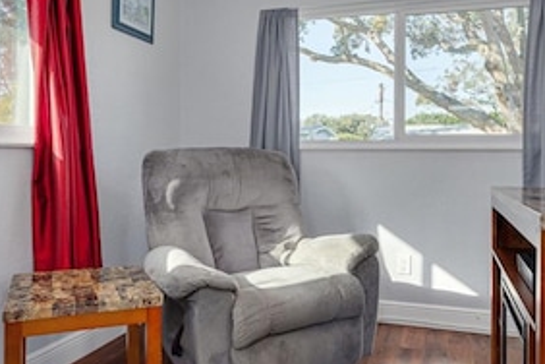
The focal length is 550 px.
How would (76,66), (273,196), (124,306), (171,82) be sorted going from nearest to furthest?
1. (124,306)
2. (76,66)
3. (273,196)
4. (171,82)

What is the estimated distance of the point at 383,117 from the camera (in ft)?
10.8

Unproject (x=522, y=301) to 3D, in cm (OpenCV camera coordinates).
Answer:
(66, 31, 146)

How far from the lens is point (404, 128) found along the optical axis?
3232 mm

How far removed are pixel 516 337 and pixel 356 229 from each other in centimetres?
173

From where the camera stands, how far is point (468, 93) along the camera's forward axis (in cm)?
311

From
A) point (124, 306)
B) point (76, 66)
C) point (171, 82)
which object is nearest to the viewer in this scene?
point (124, 306)

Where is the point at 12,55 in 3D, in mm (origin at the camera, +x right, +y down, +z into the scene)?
(-1111, -544, 2314)

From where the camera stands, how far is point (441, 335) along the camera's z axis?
304cm

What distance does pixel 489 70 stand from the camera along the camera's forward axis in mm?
3064

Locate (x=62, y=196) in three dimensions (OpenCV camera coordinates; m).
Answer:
(-0.89, 0.06, 2.32)

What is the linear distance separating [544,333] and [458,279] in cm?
198

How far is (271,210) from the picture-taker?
2917 mm

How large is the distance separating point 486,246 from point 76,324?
2.20m

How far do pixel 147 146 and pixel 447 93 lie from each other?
1.79m

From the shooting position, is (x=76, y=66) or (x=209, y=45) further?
(x=209, y=45)

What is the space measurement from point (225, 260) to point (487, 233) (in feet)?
4.76

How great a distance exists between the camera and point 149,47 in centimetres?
325

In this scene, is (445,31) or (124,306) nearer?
(124,306)

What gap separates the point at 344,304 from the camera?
229cm

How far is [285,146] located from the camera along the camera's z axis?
331 centimetres

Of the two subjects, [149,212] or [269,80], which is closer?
[149,212]

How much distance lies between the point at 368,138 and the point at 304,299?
143cm
